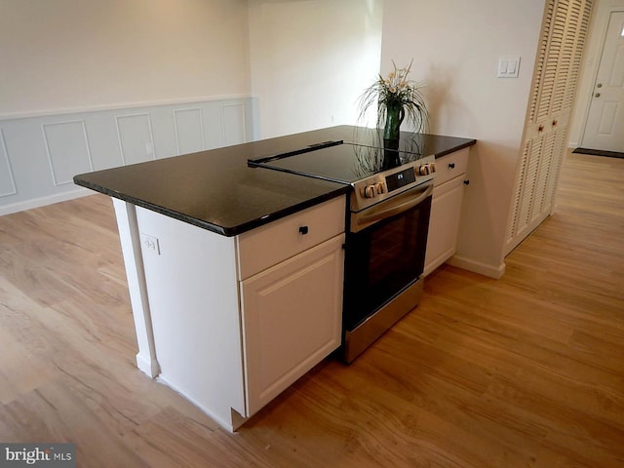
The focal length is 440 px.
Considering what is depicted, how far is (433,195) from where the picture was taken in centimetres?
246

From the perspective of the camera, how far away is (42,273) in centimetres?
295

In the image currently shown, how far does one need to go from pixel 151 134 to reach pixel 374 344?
3.92 meters

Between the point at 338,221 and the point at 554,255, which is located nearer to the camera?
the point at 338,221

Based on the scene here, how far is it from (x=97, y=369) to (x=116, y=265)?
114 centimetres

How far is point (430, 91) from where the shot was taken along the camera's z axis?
9.31 feet

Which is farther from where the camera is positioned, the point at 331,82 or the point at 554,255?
the point at 331,82

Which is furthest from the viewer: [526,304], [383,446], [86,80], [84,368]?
[86,80]

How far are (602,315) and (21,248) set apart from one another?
4.01 m

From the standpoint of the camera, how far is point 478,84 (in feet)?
8.66

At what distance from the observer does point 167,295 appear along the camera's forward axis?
1717 millimetres

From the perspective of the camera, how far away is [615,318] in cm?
248

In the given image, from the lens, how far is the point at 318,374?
202cm

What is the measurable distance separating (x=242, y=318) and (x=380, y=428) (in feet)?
2.45

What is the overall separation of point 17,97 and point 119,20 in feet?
4.23

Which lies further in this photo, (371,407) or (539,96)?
(539,96)

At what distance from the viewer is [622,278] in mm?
2928

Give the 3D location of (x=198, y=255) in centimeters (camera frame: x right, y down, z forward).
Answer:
(-39, 8, 150)

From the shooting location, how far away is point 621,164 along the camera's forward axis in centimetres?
594

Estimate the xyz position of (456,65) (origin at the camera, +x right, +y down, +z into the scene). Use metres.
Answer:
(0.89, -1.03, 2.68)

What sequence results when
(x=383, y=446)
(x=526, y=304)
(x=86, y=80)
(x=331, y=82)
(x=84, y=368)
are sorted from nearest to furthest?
(x=383, y=446), (x=84, y=368), (x=526, y=304), (x=86, y=80), (x=331, y=82)

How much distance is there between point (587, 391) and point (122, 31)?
4.97 meters

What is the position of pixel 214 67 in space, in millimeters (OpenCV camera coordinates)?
(-1224, -2098, 5504)
